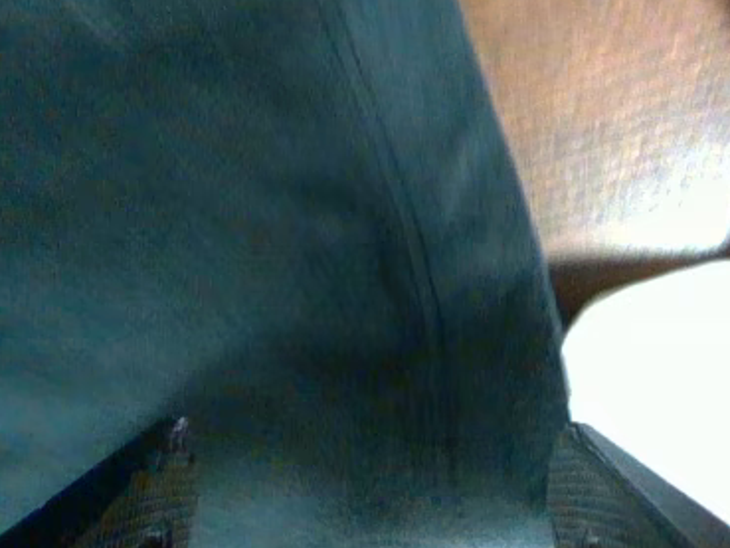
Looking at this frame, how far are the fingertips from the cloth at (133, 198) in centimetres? 7.3 cm
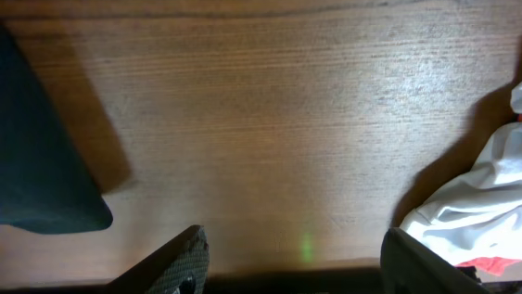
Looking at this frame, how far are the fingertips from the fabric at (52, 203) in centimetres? 17.8 cm
